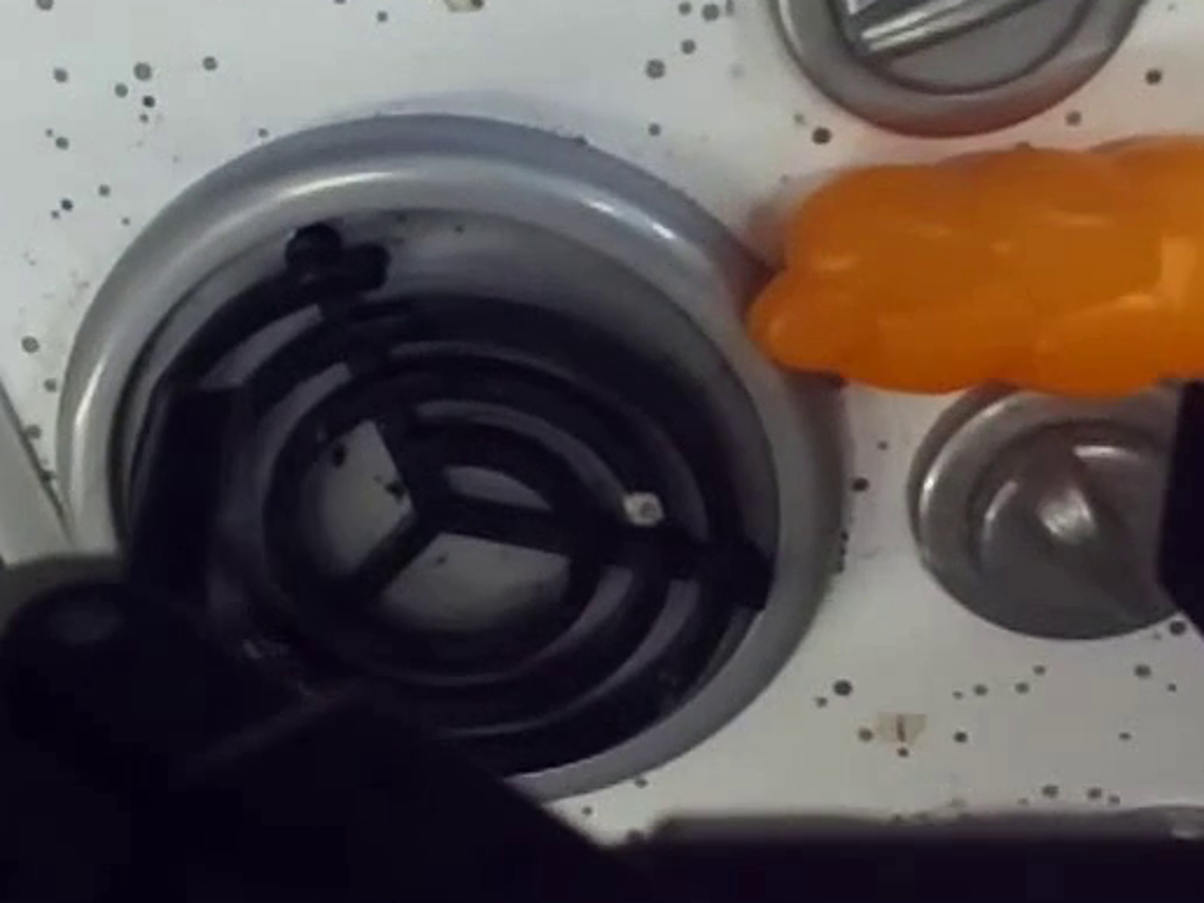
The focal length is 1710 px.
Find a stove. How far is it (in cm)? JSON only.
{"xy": [444, 449], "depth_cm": 29.0}
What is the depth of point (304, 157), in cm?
27.7
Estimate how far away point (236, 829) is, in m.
0.090
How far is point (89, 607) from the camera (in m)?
0.116
